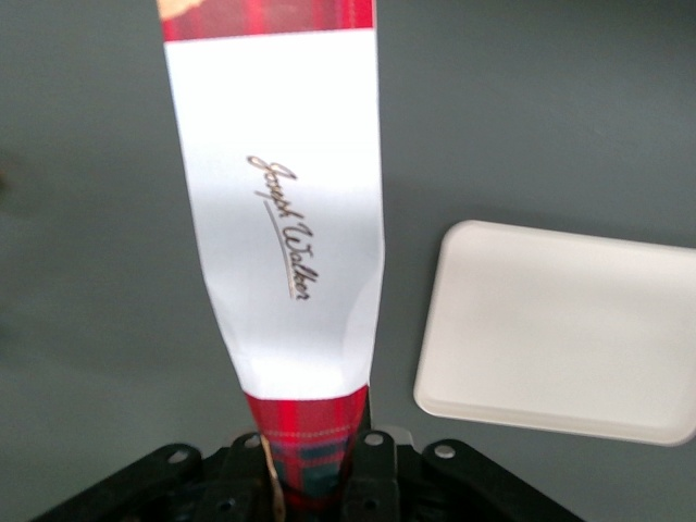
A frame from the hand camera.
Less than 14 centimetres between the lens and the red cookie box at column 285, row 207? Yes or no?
yes

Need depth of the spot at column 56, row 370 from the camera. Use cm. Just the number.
57.7

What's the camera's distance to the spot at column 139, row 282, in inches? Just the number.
21.0

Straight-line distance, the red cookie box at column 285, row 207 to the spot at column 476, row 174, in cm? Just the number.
44.7

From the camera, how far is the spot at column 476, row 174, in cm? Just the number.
48.2

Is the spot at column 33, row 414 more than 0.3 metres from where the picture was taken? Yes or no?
yes

